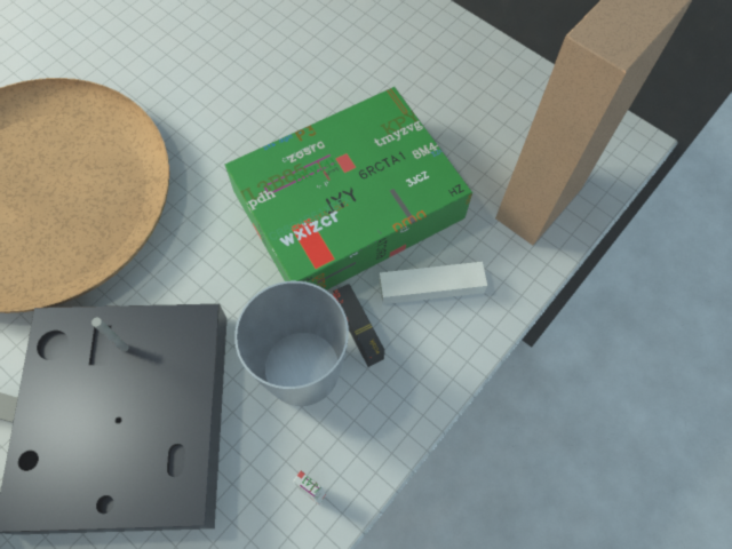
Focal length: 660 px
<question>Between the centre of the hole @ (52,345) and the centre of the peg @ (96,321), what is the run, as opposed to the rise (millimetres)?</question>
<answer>55 mm</answer>
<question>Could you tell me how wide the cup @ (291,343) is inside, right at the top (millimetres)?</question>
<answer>74 mm</answer>
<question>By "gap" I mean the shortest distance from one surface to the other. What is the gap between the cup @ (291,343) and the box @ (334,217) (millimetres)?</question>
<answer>20 mm</answer>
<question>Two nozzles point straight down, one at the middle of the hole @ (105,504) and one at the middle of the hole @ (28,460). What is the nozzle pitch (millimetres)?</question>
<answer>66 mm</answer>
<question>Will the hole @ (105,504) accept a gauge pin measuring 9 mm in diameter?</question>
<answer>yes</answer>
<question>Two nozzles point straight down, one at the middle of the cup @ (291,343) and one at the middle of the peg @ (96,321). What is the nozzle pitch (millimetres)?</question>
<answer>133 mm</answer>
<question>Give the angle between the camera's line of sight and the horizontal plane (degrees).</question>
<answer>66 degrees</answer>
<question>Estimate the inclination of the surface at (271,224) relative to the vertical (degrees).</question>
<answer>90 degrees</answer>
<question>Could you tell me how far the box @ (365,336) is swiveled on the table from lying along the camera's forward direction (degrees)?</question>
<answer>28 degrees</answer>
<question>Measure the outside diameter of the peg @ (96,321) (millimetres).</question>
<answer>6 mm</answer>
